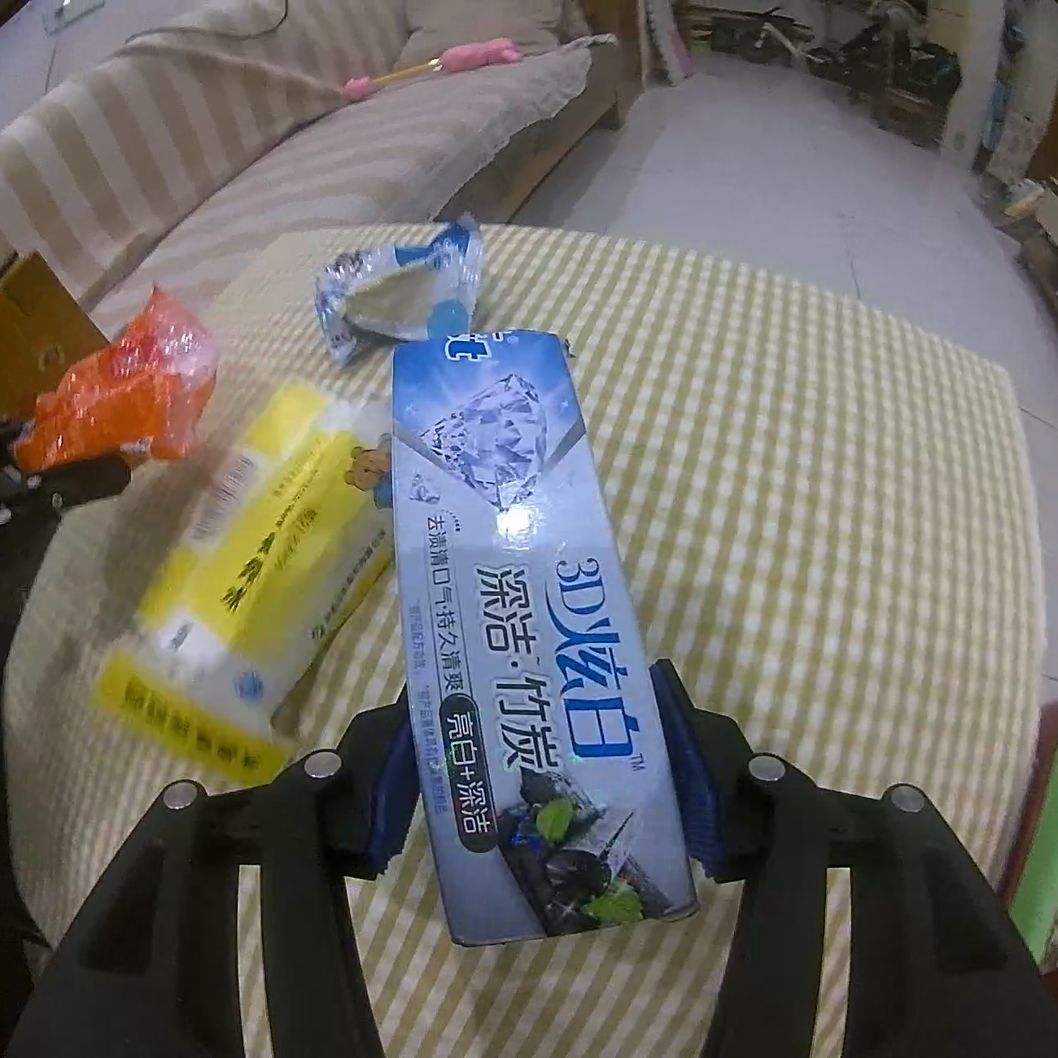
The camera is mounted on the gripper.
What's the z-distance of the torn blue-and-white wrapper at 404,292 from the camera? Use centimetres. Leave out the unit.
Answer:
21.3
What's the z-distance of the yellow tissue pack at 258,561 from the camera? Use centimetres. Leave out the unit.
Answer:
14.8
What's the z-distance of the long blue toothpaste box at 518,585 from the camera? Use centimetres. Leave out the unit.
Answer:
9.5
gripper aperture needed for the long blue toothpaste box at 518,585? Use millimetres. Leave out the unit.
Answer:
44
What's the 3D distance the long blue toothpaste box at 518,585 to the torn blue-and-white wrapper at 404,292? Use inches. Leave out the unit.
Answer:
7.3
